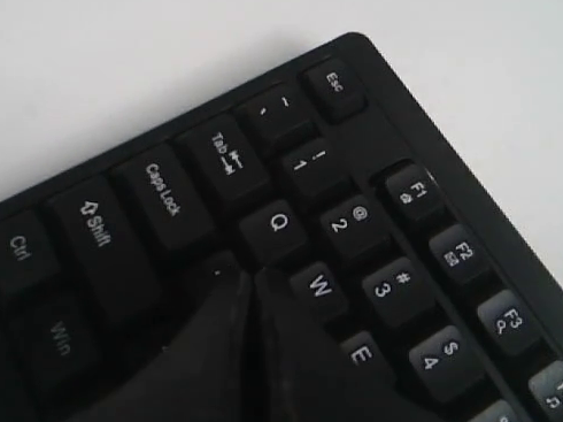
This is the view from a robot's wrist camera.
(1) camera to the keyboard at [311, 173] distance pls
(Unit: inches) Number only.
Solution: 6.0
(2) camera image wise should i go up or down to be aiming at the keyboard
Solution: up
(3) The keyboard, relative to the gripper: left side or right side?
Solution: right
